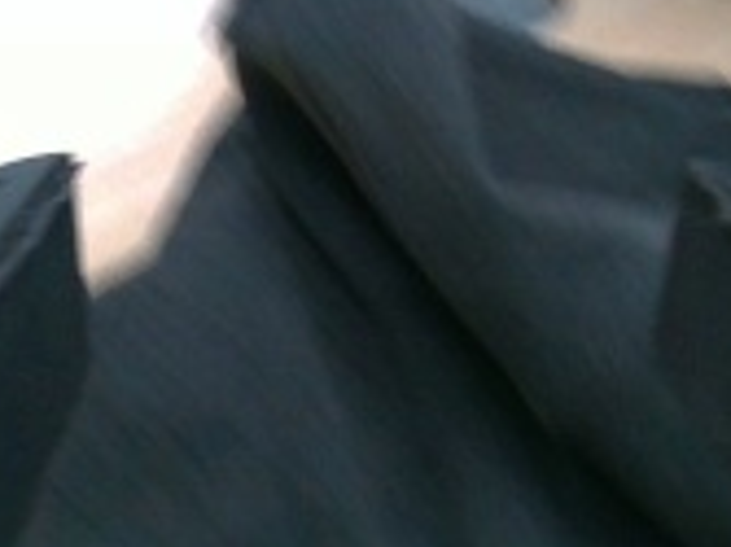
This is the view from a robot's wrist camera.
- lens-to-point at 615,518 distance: 203 mm.
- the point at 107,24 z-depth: 280 mm.
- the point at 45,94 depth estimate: 262 mm.
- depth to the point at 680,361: 107 mm.
